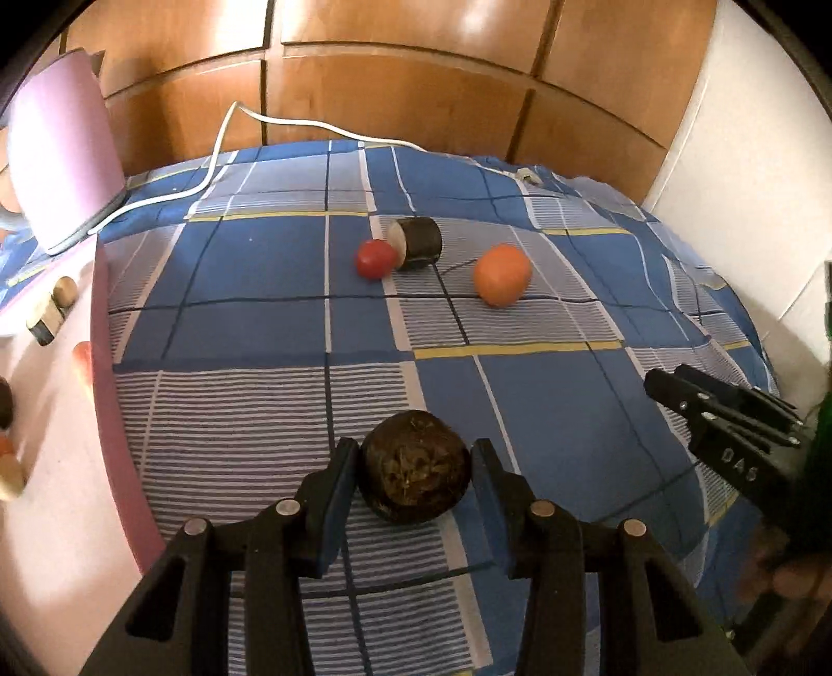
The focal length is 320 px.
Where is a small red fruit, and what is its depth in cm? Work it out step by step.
Pixel: (373, 259)
Opposite edges: (354, 259), (397, 259)
Size in pixels = 397 - 354 = 43 px
Physical size ≈ 2.7 cm
Depth = focal length · physical size / size in pixels = 320 · 2.7 / 43 = 20.1 cm
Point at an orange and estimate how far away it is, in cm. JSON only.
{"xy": [502, 274], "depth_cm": 18.3}
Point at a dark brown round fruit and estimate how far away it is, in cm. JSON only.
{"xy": [415, 464], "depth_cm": 10.0}
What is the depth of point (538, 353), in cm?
18.4
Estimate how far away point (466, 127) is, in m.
0.385
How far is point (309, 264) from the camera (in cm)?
19.9
